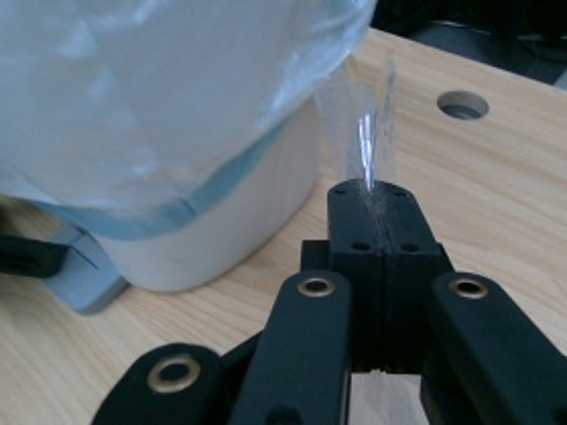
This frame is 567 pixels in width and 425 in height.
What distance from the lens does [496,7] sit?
153.2 centimetres

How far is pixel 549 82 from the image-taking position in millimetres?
1499

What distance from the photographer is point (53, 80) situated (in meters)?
0.16

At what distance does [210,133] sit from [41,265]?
161 mm

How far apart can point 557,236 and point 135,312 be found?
0.958 ft

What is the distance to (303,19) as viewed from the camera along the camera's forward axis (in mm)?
207

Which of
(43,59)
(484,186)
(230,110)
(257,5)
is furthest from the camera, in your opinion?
(484,186)

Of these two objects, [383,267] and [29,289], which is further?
[29,289]

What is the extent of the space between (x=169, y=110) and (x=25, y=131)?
52 mm

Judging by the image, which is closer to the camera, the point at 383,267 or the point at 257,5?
the point at 383,267

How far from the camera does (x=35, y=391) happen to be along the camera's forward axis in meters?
0.26

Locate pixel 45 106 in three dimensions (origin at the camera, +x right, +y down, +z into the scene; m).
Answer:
(-0.085, -0.038, 0.167)

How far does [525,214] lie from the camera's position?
0.31m

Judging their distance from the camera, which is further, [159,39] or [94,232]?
[94,232]

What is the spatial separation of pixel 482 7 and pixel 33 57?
1867 mm

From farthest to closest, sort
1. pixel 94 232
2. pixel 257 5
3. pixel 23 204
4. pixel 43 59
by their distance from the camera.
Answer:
pixel 23 204
pixel 94 232
pixel 257 5
pixel 43 59

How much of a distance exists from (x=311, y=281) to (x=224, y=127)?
0.448ft

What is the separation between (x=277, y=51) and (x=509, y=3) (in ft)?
5.33

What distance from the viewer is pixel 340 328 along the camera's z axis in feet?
0.21

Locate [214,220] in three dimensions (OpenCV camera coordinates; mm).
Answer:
(-38, 4, 256)

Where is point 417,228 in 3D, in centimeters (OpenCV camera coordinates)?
(2.8, 0.3, 8.9)

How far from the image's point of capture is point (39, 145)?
0.18 meters

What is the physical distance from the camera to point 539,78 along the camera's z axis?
1.51 meters
